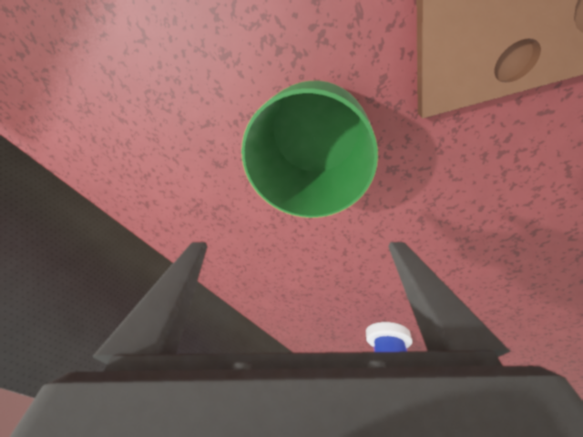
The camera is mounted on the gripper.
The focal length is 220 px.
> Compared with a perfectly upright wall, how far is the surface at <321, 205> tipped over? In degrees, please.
Approximately 1°.
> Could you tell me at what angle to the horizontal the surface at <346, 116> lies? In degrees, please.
Approximately 0°.
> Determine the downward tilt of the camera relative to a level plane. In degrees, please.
Approximately 49°.
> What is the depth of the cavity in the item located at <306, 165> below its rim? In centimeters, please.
Approximately 7.7 cm.
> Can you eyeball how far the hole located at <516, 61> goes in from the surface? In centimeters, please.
Approximately 0.9 cm.
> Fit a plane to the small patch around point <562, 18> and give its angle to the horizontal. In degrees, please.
Approximately 0°.
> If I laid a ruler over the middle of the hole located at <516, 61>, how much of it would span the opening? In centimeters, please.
Approximately 2.8 cm.
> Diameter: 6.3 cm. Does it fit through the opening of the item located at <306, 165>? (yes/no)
Yes.
